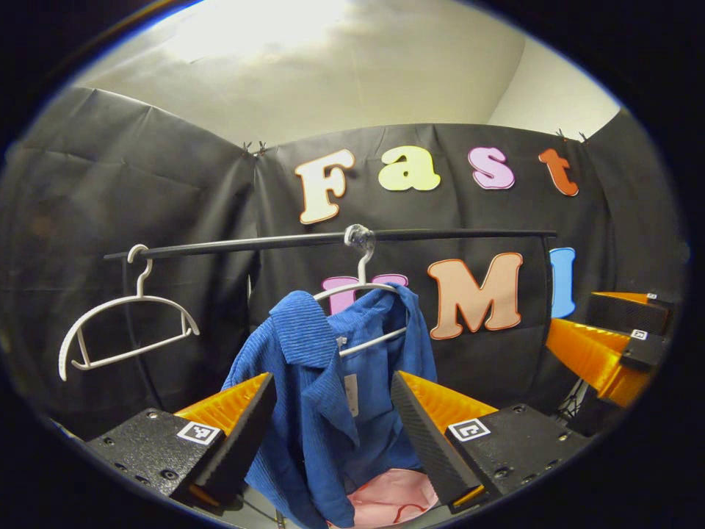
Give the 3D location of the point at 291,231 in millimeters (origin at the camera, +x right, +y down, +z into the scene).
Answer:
(-243, -149, 902)

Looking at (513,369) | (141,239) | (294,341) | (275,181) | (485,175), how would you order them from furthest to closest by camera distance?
(275,181), (485,175), (513,369), (141,239), (294,341)

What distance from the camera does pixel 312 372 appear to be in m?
0.19

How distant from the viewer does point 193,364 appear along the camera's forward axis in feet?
1.78

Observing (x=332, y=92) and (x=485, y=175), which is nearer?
(x=485, y=175)

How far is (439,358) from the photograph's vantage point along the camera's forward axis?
0.68m

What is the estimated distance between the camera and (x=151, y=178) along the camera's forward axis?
1.553ft

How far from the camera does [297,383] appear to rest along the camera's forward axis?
19.3 cm

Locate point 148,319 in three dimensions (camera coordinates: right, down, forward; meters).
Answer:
(-0.540, 0.166, 0.435)

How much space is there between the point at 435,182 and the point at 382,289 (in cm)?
62.2

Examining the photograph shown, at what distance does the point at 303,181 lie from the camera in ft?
3.01

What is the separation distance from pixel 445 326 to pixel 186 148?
115.3 cm

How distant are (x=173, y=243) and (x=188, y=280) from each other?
5.49 inches

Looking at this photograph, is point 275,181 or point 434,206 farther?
point 275,181

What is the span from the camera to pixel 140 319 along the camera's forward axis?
16.00 inches

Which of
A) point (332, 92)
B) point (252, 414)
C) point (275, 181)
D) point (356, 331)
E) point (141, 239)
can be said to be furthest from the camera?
point (332, 92)

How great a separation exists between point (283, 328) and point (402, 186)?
29.69 inches

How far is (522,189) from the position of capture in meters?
0.68

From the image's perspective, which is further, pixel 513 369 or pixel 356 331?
pixel 513 369

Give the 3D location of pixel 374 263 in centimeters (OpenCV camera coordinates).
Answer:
(7.5, -0.4, 78.2)

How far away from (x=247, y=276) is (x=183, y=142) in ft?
2.21

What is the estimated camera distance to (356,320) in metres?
0.33

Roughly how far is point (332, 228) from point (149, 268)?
0.65m
